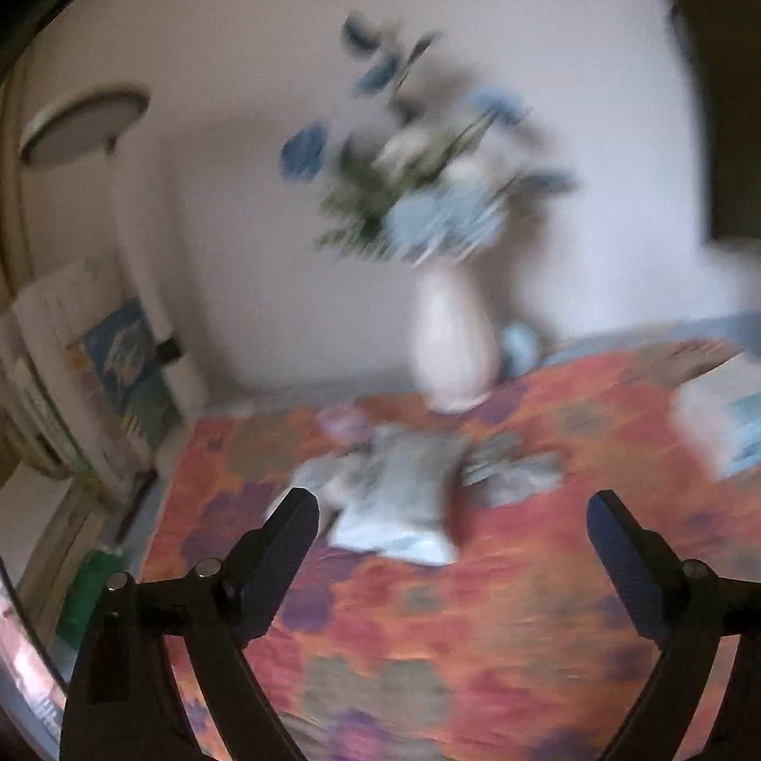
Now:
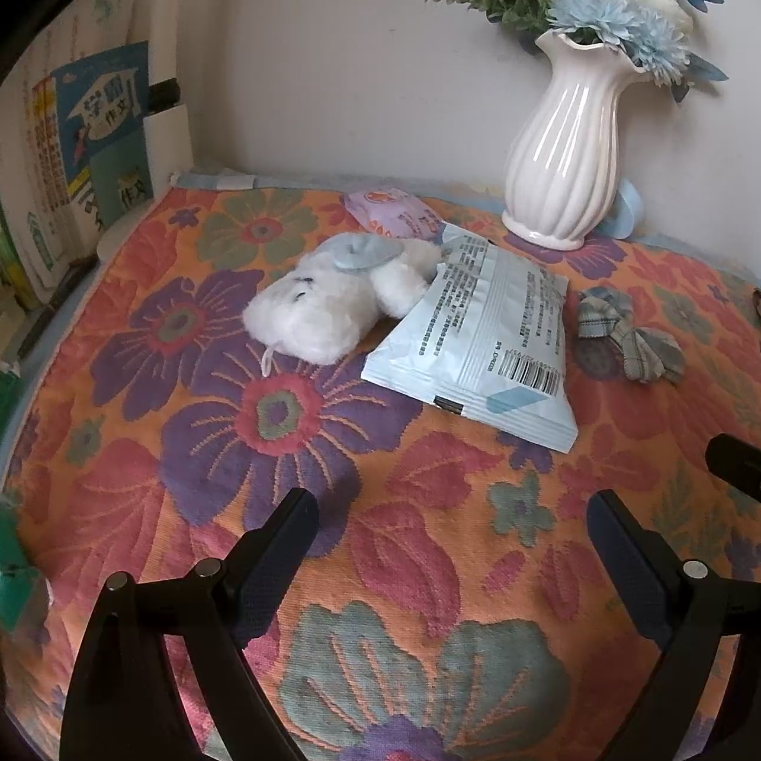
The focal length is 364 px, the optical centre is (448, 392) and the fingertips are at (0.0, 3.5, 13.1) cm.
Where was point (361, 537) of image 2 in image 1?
[334, 622]
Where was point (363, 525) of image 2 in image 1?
[334, 617]
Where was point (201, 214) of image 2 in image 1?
[225, 439]
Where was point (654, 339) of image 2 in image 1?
[531, 464]
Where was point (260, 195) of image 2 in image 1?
[261, 421]
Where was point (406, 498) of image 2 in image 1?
[356, 601]
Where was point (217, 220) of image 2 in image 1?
[237, 443]
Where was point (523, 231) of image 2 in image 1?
[444, 403]
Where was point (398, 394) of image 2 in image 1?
[349, 550]
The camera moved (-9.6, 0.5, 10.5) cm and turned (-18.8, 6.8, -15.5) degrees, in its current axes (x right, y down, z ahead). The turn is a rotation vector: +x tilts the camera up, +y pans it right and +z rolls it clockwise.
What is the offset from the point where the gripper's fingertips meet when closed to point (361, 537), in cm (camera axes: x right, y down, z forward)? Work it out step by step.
In image 1: (334, 622)
Lens distortion: too large to triangulate
Depth by eye ≈ 11.3 cm
Right of the camera ≈ -2.9 cm
Down from the camera ≈ 4.9 cm
From the fingertips = (right, down, depth) - fingertips = (-2.9, 4.9, 11.3) - (0.0, 3.5, 13.1) = (-2.9, 1.4, -1.8) cm
Is that point where the fingertips would close? maybe
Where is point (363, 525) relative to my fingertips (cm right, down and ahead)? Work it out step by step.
In image 1: (334, 617)
Lens distortion: too large to triangulate
Depth by eye ≈ 11.6 cm
Right of the camera ≈ -2.9 cm
Down from the camera ≈ 4.5 cm
From the fingertips = (right, down, depth) - fingertips = (-2.9, 4.5, 11.6) - (0.0, 3.5, 13.1) = (-2.9, 1.0, -1.5) cm
Is that point where the fingertips would close? maybe
